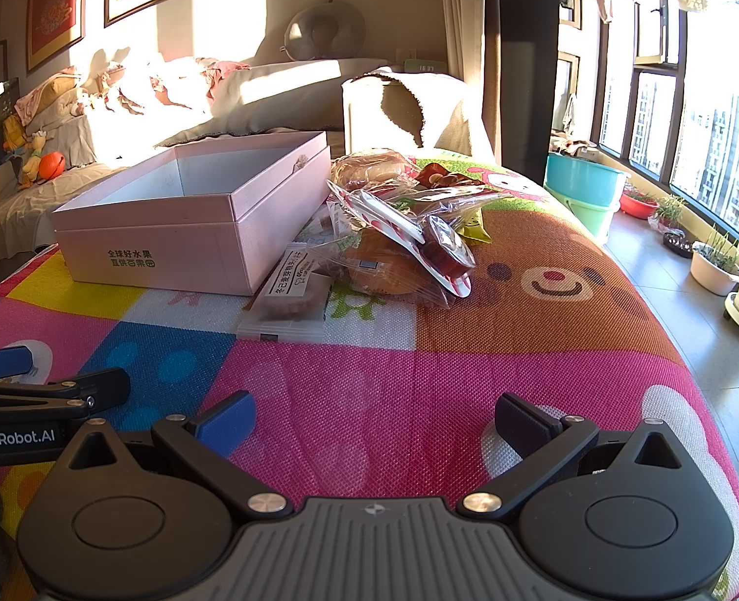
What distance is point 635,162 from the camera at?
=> 248.3 cm
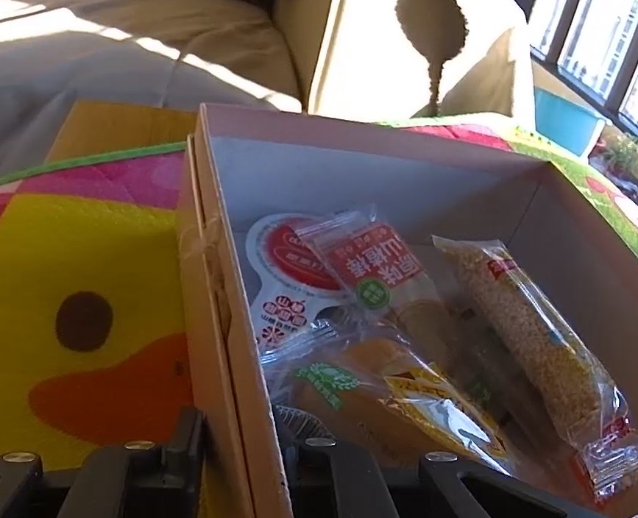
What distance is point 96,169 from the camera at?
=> 28.5 cm
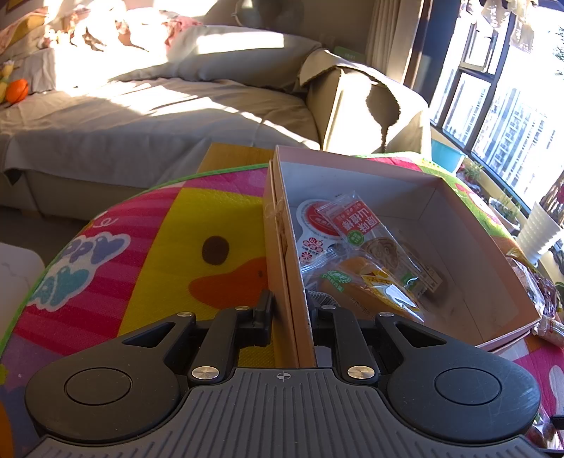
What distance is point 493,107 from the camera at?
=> 191.9 cm
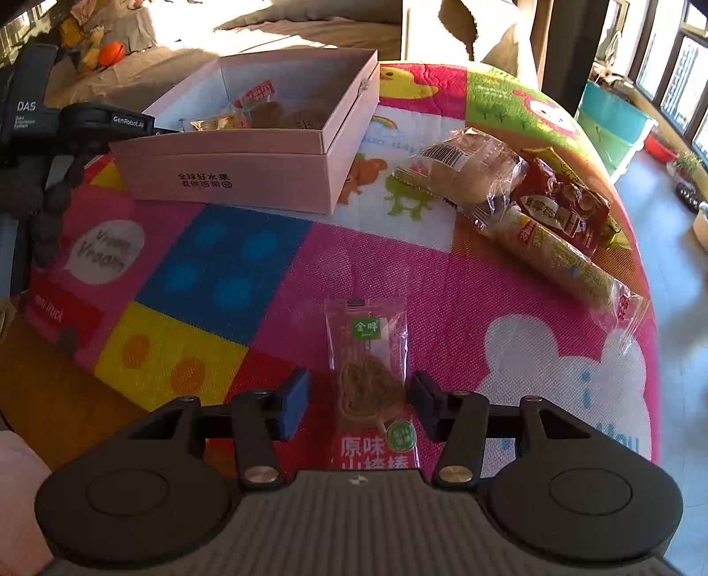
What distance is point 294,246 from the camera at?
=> 21.7 cm
